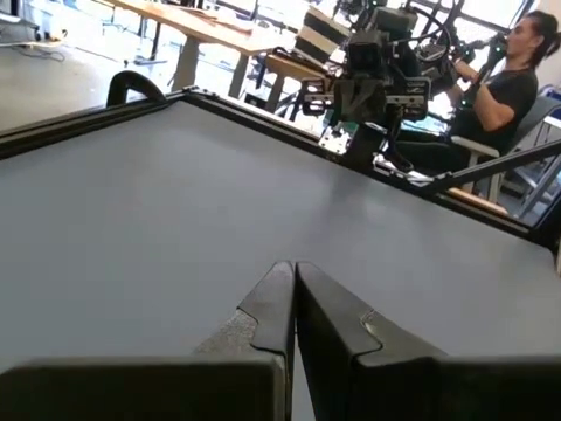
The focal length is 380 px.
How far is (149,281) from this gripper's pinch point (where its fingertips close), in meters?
0.256

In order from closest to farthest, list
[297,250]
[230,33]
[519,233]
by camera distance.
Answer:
[297,250] → [519,233] → [230,33]

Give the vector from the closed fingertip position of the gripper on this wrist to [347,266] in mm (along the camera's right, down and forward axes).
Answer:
(79, 49, 363)

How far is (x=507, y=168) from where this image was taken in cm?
76.7

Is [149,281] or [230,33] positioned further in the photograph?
[230,33]

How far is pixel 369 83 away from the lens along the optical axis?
1.876ft

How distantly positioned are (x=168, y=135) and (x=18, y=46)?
4659 millimetres

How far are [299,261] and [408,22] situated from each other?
41.1cm

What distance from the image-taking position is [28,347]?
23.5cm

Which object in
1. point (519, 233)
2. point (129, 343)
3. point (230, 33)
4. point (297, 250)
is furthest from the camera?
point (230, 33)

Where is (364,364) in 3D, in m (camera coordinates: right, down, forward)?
(0.012, 0.023, 0.056)

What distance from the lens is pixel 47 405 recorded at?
0.035 metres

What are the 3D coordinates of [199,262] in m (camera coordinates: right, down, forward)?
(-0.083, 0.053, 0.381)

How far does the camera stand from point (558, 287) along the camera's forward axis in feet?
2.106

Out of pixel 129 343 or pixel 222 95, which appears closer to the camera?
pixel 129 343

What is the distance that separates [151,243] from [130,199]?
0.276ft

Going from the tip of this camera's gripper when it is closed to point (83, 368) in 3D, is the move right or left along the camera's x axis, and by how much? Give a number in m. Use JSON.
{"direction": "left", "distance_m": 0.022}

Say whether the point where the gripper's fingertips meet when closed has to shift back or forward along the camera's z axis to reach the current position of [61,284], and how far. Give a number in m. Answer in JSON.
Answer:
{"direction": "forward", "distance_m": 0.181}

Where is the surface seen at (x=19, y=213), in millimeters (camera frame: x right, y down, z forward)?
(-250, 3, 345)

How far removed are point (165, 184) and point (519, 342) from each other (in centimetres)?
47.2

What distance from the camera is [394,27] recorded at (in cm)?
59.4

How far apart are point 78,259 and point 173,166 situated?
0.806 feet

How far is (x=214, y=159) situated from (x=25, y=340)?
0.415m

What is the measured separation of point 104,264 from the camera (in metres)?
0.328

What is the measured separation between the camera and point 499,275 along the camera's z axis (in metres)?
0.604

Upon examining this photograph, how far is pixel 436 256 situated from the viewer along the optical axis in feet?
1.915

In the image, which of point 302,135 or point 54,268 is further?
point 302,135
